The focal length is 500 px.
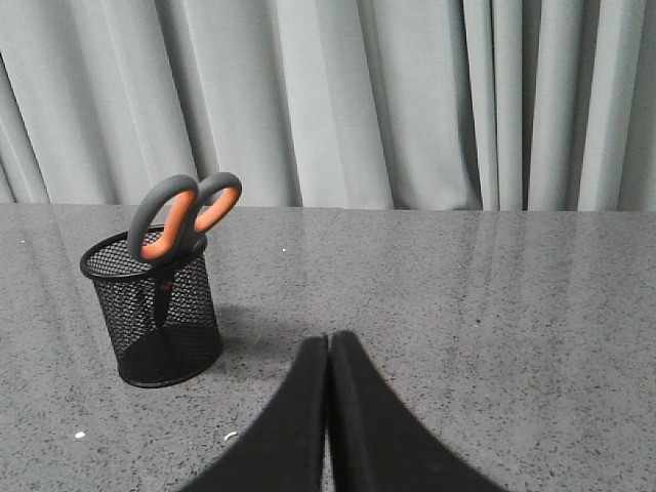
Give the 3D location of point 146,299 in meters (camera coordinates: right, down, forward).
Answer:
(-0.130, 0.045, 0.352)

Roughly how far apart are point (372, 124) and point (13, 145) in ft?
1.834

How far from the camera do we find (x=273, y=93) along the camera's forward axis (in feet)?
2.259

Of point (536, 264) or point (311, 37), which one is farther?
point (311, 37)

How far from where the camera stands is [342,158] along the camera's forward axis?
672mm

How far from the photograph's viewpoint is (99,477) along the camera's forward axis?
303mm

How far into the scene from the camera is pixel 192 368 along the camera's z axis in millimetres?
383

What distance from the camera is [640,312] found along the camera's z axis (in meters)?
0.411

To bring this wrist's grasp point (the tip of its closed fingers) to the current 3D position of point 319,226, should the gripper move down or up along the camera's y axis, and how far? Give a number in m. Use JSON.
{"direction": "up", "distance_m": 0.044}

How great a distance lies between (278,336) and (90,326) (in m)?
0.179

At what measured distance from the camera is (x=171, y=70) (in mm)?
706

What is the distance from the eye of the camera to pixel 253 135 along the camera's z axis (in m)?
0.700

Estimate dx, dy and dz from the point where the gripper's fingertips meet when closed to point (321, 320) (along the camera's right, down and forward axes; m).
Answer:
(-0.010, 0.043, 0.323)

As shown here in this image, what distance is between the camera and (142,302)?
353 mm

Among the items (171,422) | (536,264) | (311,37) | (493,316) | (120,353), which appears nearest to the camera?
(171,422)

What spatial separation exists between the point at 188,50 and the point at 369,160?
290 mm

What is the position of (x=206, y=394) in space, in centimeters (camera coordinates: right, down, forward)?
(-9.1, 11.5, 36.5)

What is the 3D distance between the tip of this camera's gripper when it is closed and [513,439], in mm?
235

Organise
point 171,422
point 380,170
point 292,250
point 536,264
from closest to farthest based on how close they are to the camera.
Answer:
point 171,422 < point 536,264 < point 292,250 < point 380,170

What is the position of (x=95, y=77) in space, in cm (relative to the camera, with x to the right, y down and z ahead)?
(-34.8, -23.3, 74.6)

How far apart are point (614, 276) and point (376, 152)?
0.324 m

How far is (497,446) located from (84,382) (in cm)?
30.1

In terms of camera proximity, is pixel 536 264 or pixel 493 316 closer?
pixel 493 316

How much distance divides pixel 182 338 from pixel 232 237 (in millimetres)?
260

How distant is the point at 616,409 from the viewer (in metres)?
0.320

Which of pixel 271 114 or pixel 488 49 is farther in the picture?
pixel 271 114

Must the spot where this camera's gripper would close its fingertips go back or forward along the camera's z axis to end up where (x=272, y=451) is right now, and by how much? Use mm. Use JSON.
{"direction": "back", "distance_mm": 48}
